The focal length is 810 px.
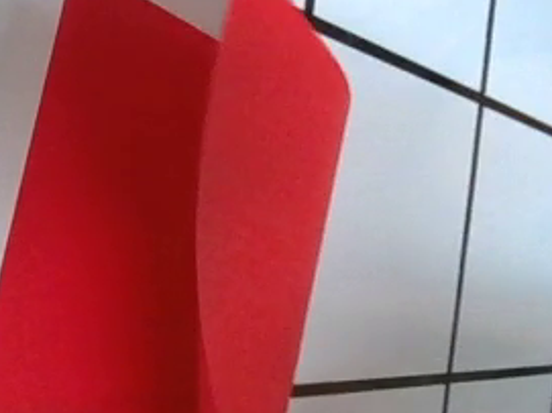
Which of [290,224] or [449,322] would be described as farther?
[449,322]

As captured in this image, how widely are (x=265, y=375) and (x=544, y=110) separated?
0.186 metres

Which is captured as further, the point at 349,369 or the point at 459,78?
the point at 459,78

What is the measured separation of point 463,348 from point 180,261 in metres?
0.147

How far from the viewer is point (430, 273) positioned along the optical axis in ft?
0.901

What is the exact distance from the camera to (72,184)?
0.164m

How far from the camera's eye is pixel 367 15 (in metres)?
0.240

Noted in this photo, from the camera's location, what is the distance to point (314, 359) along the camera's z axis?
22.9cm

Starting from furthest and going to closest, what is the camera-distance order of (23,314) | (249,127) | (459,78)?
(459,78)
(249,127)
(23,314)

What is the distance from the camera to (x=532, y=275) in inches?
13.29

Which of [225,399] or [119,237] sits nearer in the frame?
[119,237]

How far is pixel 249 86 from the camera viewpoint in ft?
0.635

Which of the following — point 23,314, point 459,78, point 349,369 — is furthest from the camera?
point 459,78

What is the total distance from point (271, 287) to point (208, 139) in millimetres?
46

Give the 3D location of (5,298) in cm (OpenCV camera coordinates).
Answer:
(-5.3, 1.8, 15.3)

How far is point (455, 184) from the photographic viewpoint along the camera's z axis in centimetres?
28.4

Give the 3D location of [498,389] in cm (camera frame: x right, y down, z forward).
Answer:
(8.8, 7.3, 32.0)

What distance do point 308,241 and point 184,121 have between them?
5.4 centimetres

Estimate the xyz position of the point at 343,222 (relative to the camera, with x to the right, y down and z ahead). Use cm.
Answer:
(1.9, 0.5, 23.6)

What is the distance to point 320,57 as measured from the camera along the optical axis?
0.220 meters

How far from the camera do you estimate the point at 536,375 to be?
34.6 cm

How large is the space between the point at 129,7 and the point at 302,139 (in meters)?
0.061

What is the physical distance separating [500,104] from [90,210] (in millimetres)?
188
